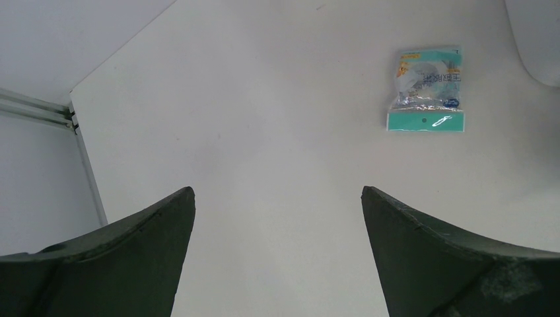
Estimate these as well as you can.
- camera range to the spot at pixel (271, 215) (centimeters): 36
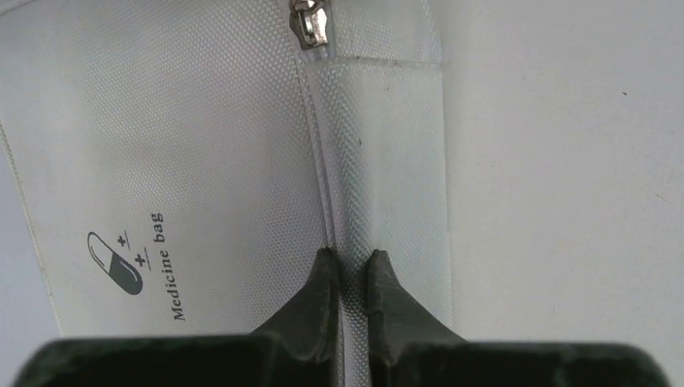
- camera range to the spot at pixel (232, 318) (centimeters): 18
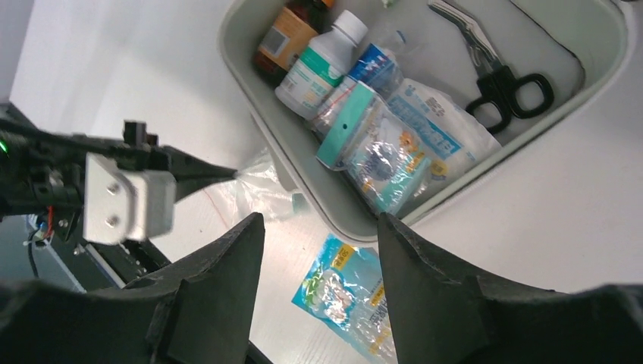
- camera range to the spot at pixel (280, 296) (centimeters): 37
